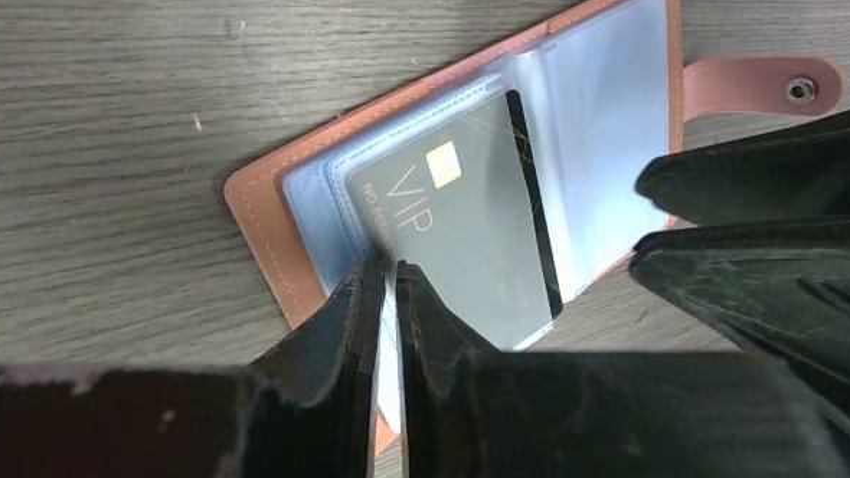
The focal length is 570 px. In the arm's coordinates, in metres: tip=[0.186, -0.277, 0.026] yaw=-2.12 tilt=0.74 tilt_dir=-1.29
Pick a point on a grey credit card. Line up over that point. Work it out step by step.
Grey credit card: at (450, 203)
Spot straight below the gripper: (362, 257)
Error right in the image ≈ 0.024 m
Error up in the image ≈ 0.015 m
Image right, in the arm's axes = (cos(yaw), sin(yaw)) = (cos(-2.12), sin(-2.12)) = (-0.522, -0.853)
Image up, in the arm's axes = (-sin(yaw), cos(yaw)) = (0.853, -0.522)
Move = error right * image right + error up * image up = 0.024 * (-0.522, -0.853) + 0.015 * (0.853, -0.522) = (0.000, -0.028) m
Target = tip + move = (0.186, -0.277) + (0.000, -0.028) = (0.186, -0.305) m
Distance to move = sqrt(0.000^2 + (-0.028)^2) = 0.028 m
Already lined up (within 0.02 m)? 0.028 >= 0.02, so no
